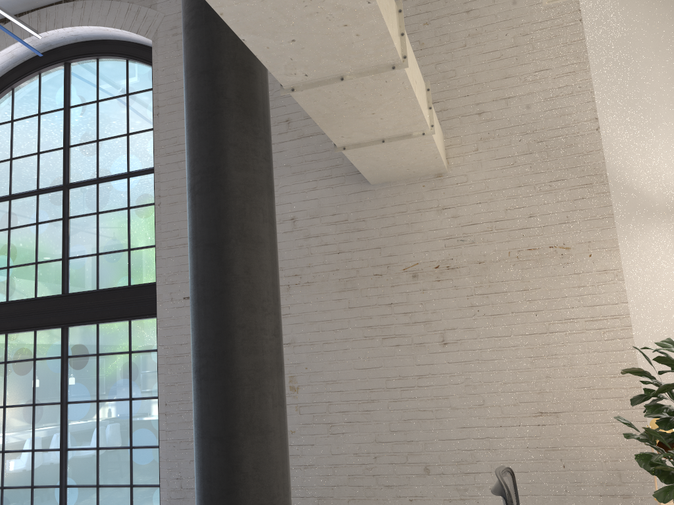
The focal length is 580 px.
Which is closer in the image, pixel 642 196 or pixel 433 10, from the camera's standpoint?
pixel 642 196

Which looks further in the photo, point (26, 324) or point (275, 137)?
point (26, 324)

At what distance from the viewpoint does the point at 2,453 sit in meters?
5.60

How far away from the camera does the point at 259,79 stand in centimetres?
356

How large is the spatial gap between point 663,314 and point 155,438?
4.14 meters

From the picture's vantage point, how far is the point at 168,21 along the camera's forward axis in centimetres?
538

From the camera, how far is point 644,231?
3915mm

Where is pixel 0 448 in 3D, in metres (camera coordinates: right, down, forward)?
(-3.25, 1.81, 5.63)

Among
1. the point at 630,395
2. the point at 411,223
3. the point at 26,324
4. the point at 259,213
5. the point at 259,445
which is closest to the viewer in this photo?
the point at 259,445

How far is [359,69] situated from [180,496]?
362cm

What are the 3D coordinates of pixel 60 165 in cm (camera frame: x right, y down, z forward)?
(-280, -98, 592)

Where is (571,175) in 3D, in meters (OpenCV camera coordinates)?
(1.65, -0.60, 4.11)

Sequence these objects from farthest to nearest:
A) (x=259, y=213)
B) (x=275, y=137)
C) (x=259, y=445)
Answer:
(x=275, y=137), (x=259, y=213), (x=259, y=445)

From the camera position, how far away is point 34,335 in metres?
5.69

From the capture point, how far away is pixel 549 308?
4023 millimetres

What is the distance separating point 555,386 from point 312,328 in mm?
1791

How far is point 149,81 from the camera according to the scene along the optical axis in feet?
18.8

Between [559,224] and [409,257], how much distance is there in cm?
108

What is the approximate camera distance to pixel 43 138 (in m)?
6.05

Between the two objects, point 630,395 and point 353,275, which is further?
point 353,275

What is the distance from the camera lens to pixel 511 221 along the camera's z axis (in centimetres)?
419

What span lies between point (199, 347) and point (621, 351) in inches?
107

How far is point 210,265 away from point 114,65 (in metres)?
3.67
